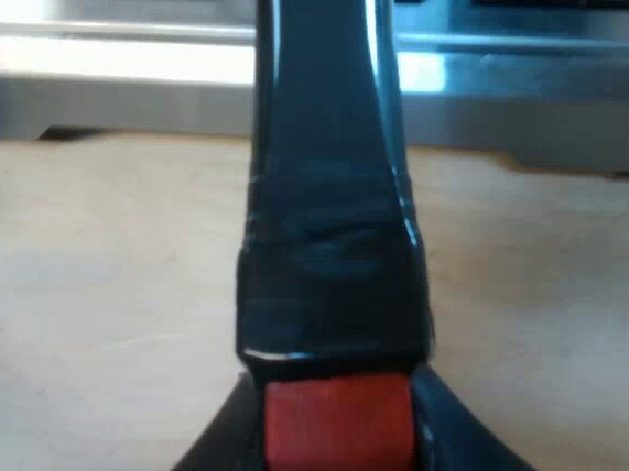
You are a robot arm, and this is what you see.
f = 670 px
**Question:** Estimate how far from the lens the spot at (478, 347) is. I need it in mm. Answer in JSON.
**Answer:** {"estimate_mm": 236}

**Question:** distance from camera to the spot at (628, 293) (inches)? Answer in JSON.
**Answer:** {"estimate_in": 9.3}

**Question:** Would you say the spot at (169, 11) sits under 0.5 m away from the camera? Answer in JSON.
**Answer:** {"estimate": true}

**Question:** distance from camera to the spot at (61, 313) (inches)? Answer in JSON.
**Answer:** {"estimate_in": 9.8}

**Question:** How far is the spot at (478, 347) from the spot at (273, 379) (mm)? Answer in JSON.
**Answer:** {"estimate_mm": 163}

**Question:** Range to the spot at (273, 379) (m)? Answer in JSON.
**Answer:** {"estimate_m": 0.087}

